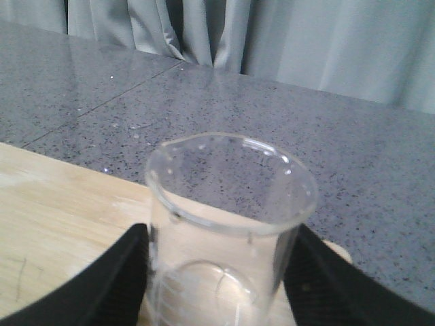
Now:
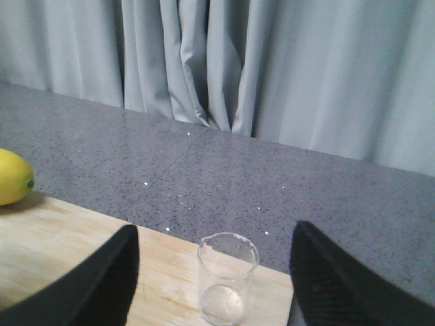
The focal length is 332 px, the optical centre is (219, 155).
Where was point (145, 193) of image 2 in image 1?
[76, 120]
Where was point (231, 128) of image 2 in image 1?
[213, 61]
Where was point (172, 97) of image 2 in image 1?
[133, 18]
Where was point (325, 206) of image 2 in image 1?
[358, 150]
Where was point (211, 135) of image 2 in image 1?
[186, 68]
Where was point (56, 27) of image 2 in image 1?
out of view
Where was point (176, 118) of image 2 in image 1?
[138, 48]
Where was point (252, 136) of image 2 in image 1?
[242, 72]
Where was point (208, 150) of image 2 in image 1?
[181, 81]
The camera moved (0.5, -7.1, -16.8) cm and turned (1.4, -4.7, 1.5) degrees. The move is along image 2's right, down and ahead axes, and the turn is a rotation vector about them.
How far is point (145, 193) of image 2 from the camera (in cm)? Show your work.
Match in image 1: (76, 120)
Lens distortion: small
Corrected for the turn = (76, 120) rotated by (-1.4, 4.7, -1.5) degrees = (107, 132)
Disparity in y = 132 - 193 = -61 px
Pixels from centre = 132 - 155 = -23 px
Depth = (focal length * move down - pixels from centre * move ahead) / disparity = (332 * (-7.1) - (-23) * (-16.8)) / (-61) = (-2357.2 - 386.4) / (-61) = -2743.6 / (-61) = 45.0 cm
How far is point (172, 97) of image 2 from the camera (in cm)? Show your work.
Match in image 1: (133, 18)
Lens distortion: small
Corrected for the turn = (133, 18) rotated by (-1.4, 4.7, -1.5) degrees = (159, 32)
Disparity in y = 32 - 97 = -65 px
Pixels from centre = 32 - 155 = -123 px
Depth = (focal length * move down - pixels from centre * move ahead) / disparity = (332 * (-7.1) - (-123) * (-16.8)) / (-65) = (-2357.2 - 2066.4) / (-65) = -4423.6 / (-65) = 68.1 cm
